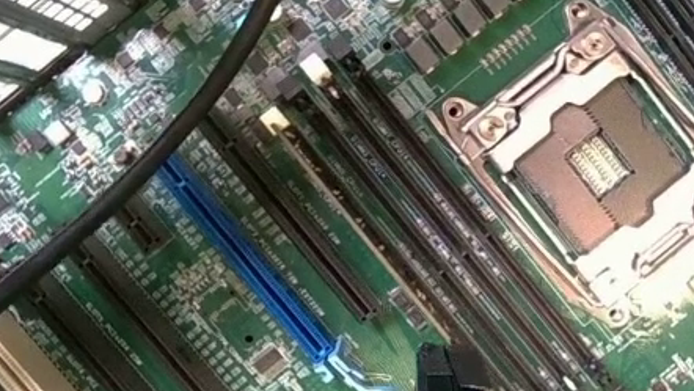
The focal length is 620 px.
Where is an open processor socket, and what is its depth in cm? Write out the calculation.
Pixel: (598, 163)
Edges: (525, 74), (676, 257)
Apparent size = √((676 − 525)² + (257 − 74)²) = 237 px
Real size ≈ 8.4 cm
Depth = focal length × real size ÷ apparent size = 620 × 8.4 ÷ 237 = 22.0 cm
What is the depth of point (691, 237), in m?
0.22
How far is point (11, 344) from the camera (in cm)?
20.3
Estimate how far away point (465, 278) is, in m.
0.22
